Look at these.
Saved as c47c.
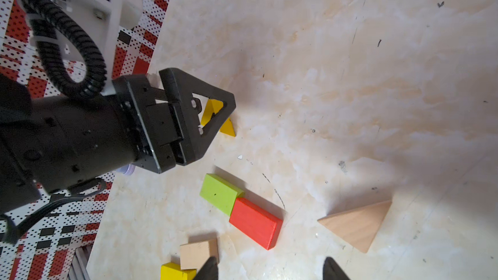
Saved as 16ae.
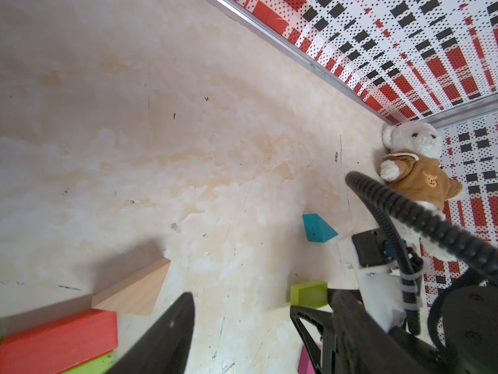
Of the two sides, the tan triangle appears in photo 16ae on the left.
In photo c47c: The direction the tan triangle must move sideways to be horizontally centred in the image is left.
